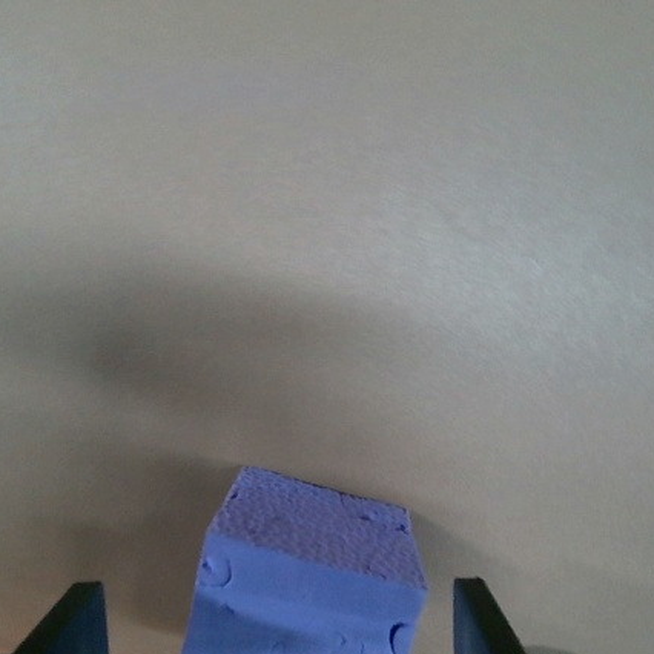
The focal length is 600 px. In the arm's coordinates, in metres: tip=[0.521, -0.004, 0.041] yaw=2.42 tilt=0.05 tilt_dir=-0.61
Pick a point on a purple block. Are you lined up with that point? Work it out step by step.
Purple block: at (310, 582)
Where the gripper would land: (280, 587)
Gap right in the picture ≈ 0.009 m
Gap up in the picture ≈ 0.008 m
Picture right, in the arm's axes = (cos(yaw), sin(yaw)) = (cos(2.42), sin(2.42)) = (-0.751, 0.661)
Picture up, in the arm's axes = (-sin(yaw), cos(yaw)) = (-0.661, -0.751)
Move = gap right × picture right + gap up × picture up = 0.009 × (-0.751, 0.661) + 0.008 × (-0.661, -0.751) = (-0.012, 0.000) m
Target = tip + move = (0.521, -0.004) + (-0.012, 0.000) = (0.509, -0.004) m
Length of the move = √((-0.012)² + 0.000²) = 0.012 m
Lined up (within 0.02 m)? 0.012 < 0.02, so yes
